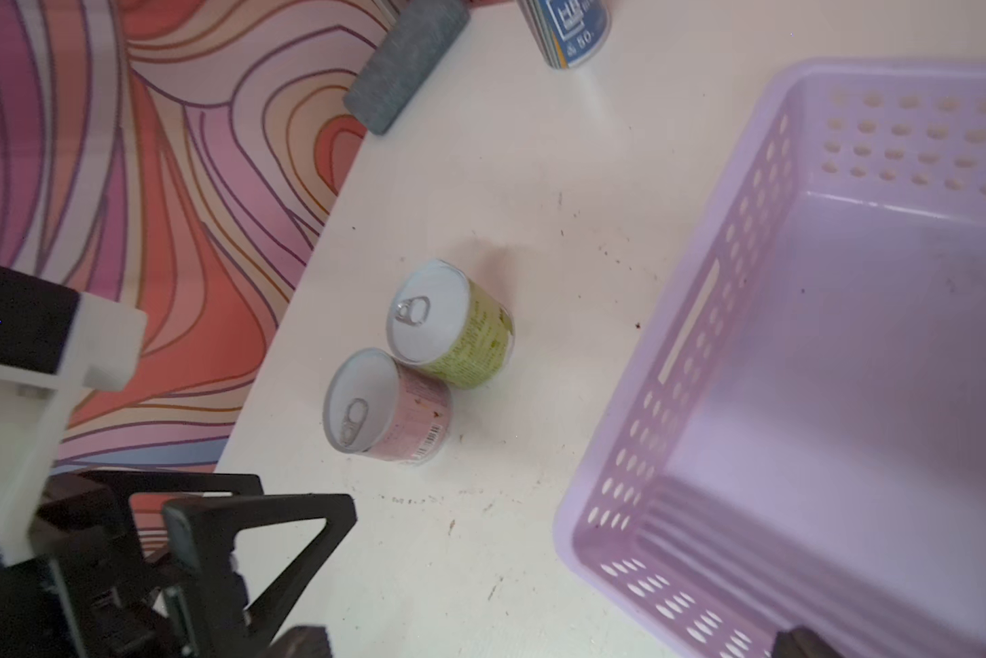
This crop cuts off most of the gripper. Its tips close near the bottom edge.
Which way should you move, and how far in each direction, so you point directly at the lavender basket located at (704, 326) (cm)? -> 7.9 centimeters right, 0.7 centimeters up.
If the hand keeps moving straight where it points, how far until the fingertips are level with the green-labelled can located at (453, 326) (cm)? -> 23.9 centimeters.
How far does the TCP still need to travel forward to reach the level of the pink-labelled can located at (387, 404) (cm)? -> 22.5 centimeters.
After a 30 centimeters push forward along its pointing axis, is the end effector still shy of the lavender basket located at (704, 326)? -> No.
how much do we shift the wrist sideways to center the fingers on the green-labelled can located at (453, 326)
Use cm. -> 7.5 centimeters left.
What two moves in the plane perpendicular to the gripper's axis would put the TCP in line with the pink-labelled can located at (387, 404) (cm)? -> 12.4 centimeters left, 6.4 centimeters down.
